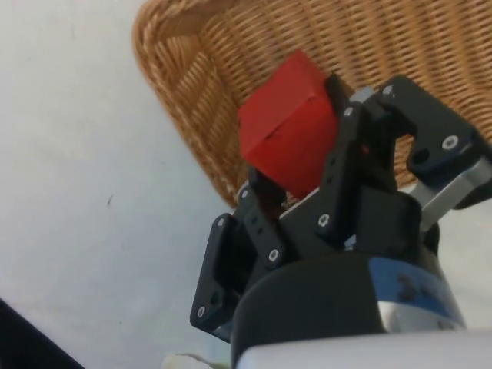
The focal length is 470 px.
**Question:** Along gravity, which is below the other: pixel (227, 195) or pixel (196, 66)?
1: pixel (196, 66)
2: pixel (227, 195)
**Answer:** 1: pixel (196, 66)

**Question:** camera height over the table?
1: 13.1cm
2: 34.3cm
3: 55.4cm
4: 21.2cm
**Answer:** 2: 34.3cm

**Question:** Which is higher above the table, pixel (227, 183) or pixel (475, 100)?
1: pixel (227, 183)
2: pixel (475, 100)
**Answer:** 1: pixel (227, 183)

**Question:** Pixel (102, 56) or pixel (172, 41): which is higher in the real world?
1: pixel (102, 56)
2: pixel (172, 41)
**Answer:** 2: pixel (172, 41)

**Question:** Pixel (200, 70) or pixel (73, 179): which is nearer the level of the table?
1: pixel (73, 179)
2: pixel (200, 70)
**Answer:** 1: pixel (73, 179)

